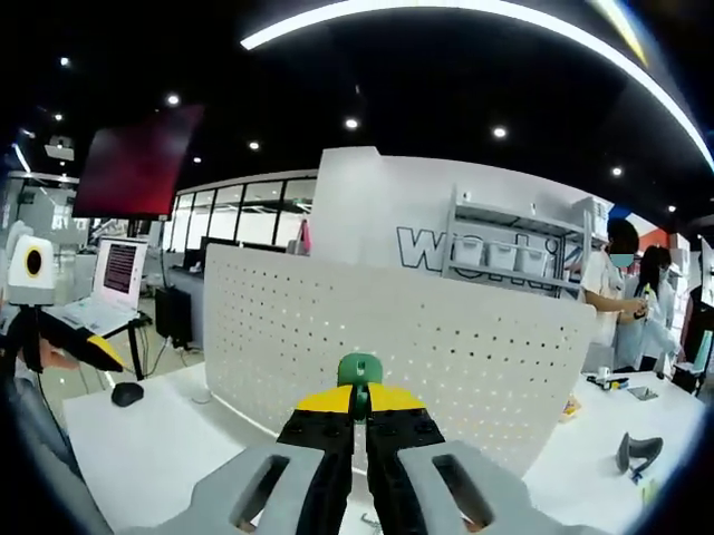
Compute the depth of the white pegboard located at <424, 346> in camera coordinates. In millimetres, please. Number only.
292
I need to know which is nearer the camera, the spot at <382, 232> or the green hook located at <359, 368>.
green hook located at <359, 368>
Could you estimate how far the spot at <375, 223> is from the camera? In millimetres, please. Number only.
2791
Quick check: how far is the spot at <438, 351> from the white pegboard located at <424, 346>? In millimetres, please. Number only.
21
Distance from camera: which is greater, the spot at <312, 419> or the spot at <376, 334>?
spot at <376, 334>
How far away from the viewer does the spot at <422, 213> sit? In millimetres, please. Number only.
2631
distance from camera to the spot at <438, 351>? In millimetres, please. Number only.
286
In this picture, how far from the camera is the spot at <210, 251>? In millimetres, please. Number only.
431
